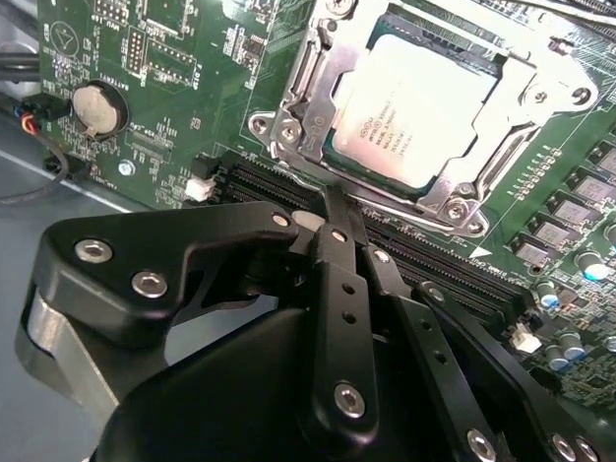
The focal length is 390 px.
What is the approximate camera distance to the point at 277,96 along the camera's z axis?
147mm

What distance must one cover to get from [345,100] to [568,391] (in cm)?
18.1

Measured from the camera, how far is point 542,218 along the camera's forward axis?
0.477ft

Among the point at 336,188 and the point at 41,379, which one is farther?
the point at 336,188

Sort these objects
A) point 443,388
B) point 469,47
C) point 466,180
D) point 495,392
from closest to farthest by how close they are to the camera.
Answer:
1. point 443,388
2. point 495,392
3. point 469,47
4. point 466,180

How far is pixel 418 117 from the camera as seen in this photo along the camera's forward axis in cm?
13.2

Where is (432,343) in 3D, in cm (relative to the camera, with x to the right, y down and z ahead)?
(2.9, 2.6, 9.0)

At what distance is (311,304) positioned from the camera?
9.2cm

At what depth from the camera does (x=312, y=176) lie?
0.525 feet

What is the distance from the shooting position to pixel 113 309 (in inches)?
2.64

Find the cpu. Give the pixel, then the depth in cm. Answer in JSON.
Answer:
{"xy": [413, 114], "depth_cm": 13.2}

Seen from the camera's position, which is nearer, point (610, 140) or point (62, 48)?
point (610, 140)

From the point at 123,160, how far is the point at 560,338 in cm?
21.5

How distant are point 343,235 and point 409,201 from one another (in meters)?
0.04

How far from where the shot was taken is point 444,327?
11.1 centimetres

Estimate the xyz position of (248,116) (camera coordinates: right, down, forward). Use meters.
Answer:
(-0.023, -0.045, 0.154)

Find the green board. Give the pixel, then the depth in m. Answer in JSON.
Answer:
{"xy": [173, 55], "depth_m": 0.148}

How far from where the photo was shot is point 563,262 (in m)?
0.16

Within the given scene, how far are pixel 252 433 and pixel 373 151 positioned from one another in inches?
4.18
